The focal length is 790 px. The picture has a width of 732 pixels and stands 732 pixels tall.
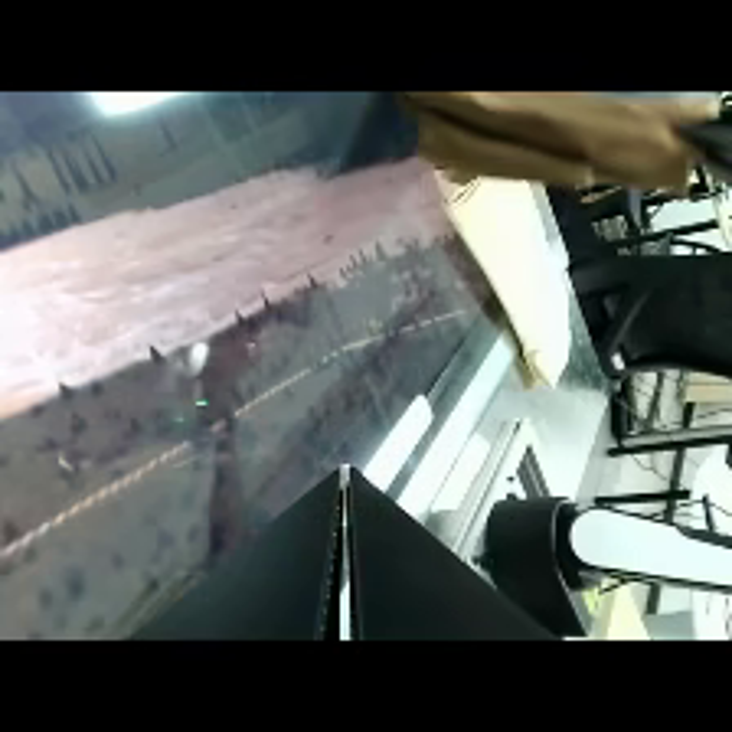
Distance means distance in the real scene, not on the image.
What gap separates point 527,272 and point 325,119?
0.375 m

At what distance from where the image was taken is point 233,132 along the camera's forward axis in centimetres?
58.9

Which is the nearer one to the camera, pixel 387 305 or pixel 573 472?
pixel 387 305

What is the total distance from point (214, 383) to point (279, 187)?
184mm

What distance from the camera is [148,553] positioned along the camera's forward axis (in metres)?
0.466

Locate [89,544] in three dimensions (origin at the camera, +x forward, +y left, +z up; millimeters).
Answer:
(435, 139, -92)

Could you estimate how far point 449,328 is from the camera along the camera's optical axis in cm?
83.6

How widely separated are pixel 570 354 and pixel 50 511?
87.5cm

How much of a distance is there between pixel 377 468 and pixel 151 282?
0.276 metres

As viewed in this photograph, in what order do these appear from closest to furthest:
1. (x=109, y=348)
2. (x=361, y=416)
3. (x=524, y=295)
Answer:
1. (x=109, y=348)
2. (x=361, y=416)
3. (x=524, y=295)

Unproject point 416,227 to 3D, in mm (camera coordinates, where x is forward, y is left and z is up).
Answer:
(807, -78, 156)

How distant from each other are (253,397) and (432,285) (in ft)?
1.054

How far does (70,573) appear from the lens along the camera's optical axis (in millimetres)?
422

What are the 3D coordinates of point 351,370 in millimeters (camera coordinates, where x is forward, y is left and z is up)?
(673, -9, 7)

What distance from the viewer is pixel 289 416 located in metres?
0.594

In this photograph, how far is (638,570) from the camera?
27.11 inches

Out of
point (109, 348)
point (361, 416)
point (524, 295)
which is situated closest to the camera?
point (109, 348)

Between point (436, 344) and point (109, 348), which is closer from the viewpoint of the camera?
point (109, 348)

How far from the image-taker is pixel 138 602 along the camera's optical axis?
0.455m

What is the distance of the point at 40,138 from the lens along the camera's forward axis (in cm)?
44.7

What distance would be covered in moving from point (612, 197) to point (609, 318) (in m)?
0.356

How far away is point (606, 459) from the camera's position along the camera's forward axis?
3.329m

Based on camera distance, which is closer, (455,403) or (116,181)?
(116,181)
